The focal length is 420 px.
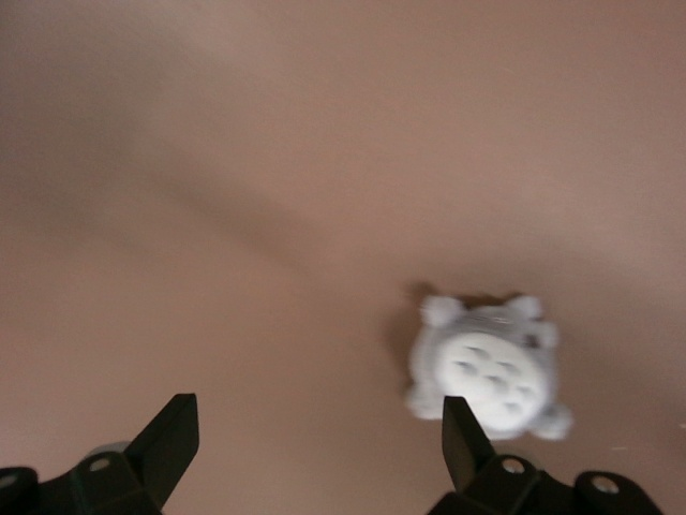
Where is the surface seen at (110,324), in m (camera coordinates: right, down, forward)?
(-0.177, 0.047, 0.311)

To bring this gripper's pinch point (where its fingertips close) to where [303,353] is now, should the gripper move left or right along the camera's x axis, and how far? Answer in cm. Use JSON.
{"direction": "left", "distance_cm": 2.2}

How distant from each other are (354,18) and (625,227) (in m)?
0.239

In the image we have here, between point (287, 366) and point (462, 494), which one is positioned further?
point (287, 366)

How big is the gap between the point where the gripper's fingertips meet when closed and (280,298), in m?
0.153

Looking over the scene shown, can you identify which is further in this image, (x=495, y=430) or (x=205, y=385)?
(x=205, y=385)

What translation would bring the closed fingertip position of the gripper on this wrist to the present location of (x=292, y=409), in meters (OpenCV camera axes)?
(-0.033, 0.056, 0.168)

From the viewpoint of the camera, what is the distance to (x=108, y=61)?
0.265 m

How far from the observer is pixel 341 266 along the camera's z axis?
30.2 cm

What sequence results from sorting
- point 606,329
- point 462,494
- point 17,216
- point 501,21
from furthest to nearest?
1. point 606,329
2. point 17,216
3. point 501,21
4. point 462,494

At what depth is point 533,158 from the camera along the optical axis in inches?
11.22

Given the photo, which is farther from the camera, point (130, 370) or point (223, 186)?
point (130, 370)

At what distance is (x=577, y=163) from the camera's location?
0.940 feet

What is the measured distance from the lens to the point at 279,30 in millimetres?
262

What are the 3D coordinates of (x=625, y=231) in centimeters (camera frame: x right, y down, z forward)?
(20.3, -2.2, 29.9)

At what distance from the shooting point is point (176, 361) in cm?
31.9

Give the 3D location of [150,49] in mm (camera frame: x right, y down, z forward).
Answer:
(-125, -136, 264)

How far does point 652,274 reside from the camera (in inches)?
12.14

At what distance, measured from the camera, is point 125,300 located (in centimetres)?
30.6

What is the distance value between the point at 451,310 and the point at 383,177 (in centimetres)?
10.7

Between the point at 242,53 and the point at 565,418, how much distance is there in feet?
1.174

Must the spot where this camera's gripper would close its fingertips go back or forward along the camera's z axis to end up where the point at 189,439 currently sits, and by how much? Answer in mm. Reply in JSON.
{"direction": "back", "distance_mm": 20}

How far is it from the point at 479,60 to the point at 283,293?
0.680ft

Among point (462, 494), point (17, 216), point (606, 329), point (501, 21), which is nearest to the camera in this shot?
point (462, 494)

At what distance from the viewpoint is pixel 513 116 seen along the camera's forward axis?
0.911 feet

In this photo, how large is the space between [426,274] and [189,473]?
0.257 meters

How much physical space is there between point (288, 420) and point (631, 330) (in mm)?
279
